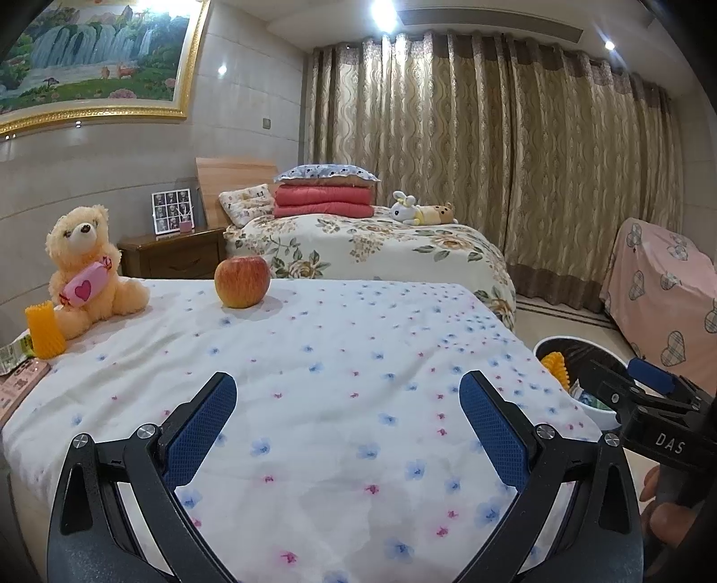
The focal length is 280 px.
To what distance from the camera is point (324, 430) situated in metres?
0.197

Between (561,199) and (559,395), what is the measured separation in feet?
6.774

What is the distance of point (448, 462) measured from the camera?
0.162 m

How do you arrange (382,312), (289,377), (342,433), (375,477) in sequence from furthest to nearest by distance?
(382,312)
(289,377)
(342,433)
(375,477)

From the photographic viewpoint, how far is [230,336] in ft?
1.076

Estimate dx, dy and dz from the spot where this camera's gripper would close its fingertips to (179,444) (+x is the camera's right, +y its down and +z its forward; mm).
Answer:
(-50, 10, -67)

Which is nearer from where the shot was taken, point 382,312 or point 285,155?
point 382,312

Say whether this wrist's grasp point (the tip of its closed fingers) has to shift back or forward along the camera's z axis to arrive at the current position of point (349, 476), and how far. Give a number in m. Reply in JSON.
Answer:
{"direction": "forward", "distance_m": 0.026}

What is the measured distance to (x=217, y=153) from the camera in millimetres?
1577

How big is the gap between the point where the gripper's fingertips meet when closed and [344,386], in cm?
13.0

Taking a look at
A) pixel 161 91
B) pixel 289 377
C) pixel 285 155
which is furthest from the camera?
pixel 285 155

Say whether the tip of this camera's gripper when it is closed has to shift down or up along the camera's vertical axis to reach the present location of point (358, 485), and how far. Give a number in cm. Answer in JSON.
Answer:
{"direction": "down", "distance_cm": 8.9}

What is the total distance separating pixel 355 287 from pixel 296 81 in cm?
257.2

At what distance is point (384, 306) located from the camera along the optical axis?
425 millimetres

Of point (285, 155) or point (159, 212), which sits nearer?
point (159, 212)

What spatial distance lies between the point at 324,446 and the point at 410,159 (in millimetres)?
2218

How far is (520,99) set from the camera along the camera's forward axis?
1359mm

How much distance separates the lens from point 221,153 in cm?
161.4

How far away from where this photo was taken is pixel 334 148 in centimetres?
219.0

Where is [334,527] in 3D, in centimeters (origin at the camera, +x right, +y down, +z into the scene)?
(-0.7, 13.6, 11.9)

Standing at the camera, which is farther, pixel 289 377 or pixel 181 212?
pixel 181 212

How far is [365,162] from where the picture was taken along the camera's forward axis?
2.118 m

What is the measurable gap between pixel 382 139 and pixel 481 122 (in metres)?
0.818

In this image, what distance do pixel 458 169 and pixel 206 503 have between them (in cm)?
221.8

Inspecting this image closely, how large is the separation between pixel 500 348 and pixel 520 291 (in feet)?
6.421

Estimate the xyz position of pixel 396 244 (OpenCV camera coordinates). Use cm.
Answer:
(20.5, -20.1, 108.4)

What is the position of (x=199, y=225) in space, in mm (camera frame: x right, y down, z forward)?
(-862, -407, 1437)
